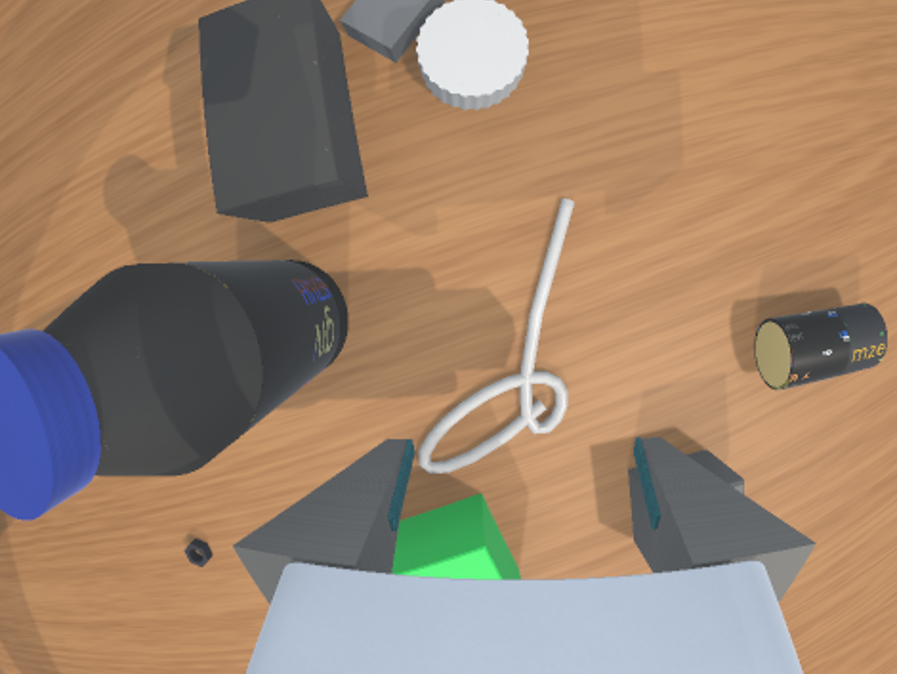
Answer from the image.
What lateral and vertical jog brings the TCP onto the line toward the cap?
Left 21 millimetres / up 109 millimetres.
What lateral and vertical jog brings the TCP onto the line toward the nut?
Left 161 millimetres / down 100 millimetres.
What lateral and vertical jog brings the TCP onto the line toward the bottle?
Left 70 millimetres / up 58 millimetres.
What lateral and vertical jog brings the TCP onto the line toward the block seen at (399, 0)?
Left 52 millimetres / up 133 millimetres.
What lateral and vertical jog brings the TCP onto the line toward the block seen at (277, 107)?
Left 83 millimetres / up 95 millimetres.
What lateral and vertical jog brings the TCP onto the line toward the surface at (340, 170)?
Left 61 millimetres / up 71 millimetres.
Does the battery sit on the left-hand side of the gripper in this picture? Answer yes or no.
No.
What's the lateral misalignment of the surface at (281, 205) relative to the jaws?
Left 88 millimetres.
